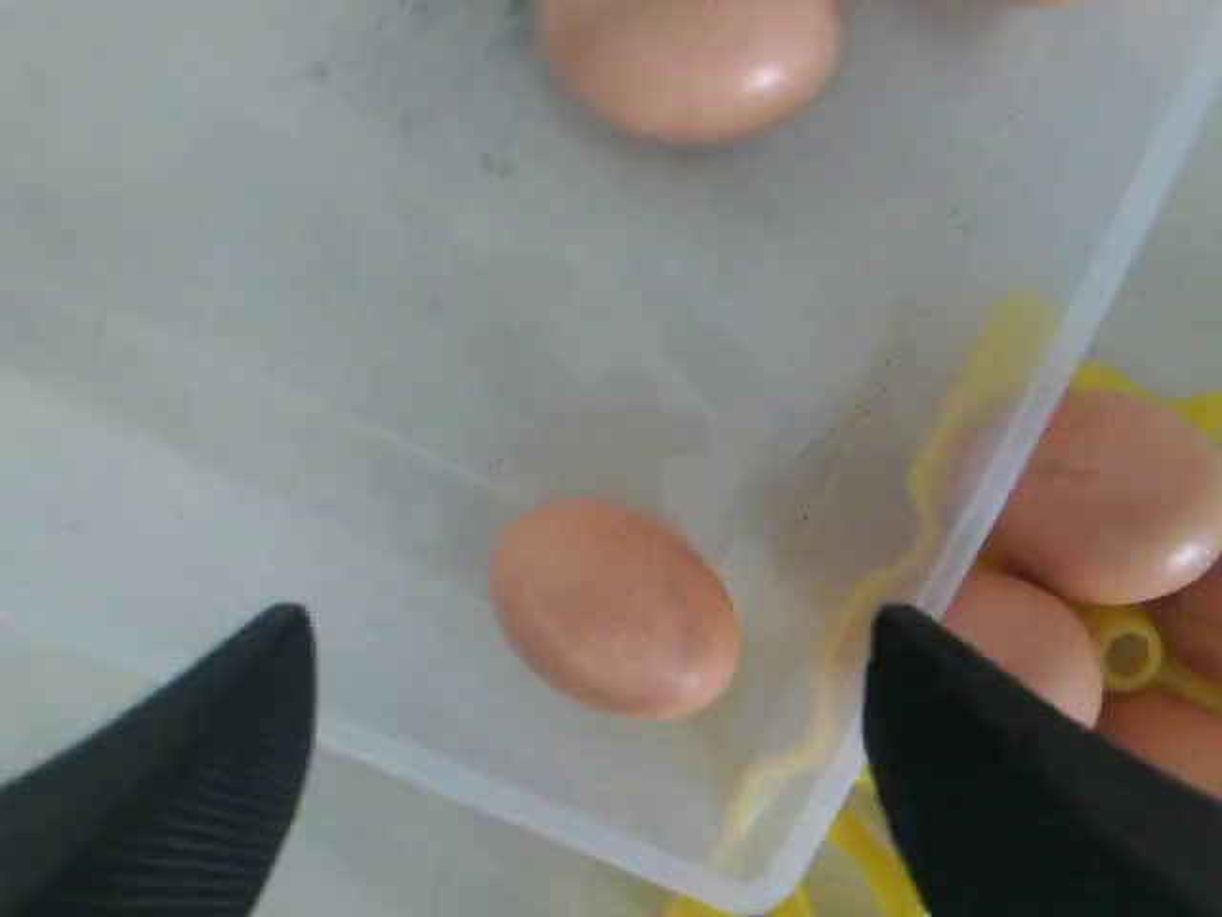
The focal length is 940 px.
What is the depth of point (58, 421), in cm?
21.6
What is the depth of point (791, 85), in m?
0.19
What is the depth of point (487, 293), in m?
0.22
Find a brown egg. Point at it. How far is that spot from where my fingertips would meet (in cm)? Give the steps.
Where the fingertips would meet: pixel (603, 668), depth ≈ 12.0 cm
Brown egg: pixel (613, 610), depth ≈ 19.6 cm
Forward = object depth − fingertip depth = 19.6 − 12.0 = 7.6 cm
Right of the fingertips ≈ 0.2 cm
Down from the fingertips ≈ 0.8 cm
Straight-line distance = √(forward² + right² + down²) = √(7.6² + 0.2² + 0.8²) = 7.6 cm
